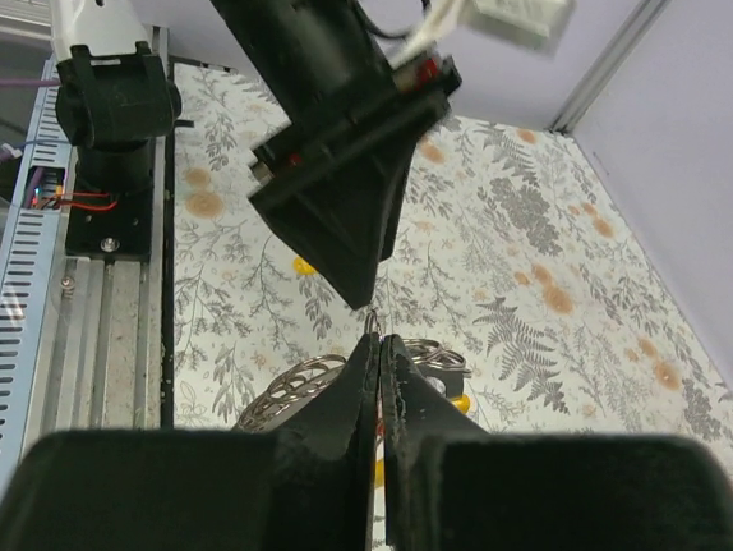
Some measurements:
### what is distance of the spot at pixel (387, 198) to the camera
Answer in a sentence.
The camera depth at the spot at pixel (387, 198) is 232mm.

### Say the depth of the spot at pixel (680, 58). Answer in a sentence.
The photo places the spot at pixel (680, 58) at a depth of 763mm.

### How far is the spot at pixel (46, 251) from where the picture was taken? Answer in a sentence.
The camera's distance to the spot at pixel (46, 251) comes out to 452mm.

